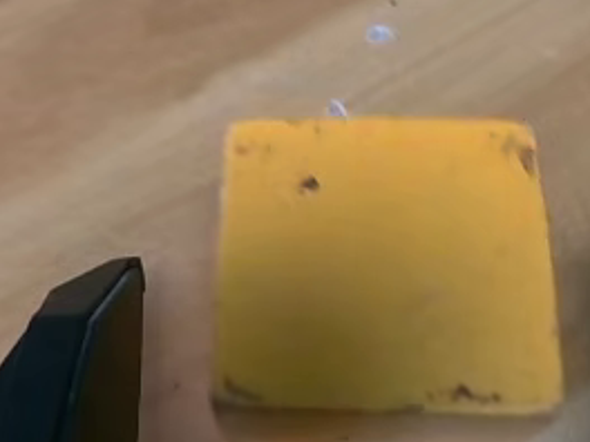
Along the viewing direction, how far away is pixel 539,132?
6.2 in
Along the viewing direction, how far away is pixel 430,411?
4.0 in
Along the viewing direction, how far away is pixel 224,85?
6.4 in
Along the viewing direction, how far away is pixel 244,286?
4.3 in
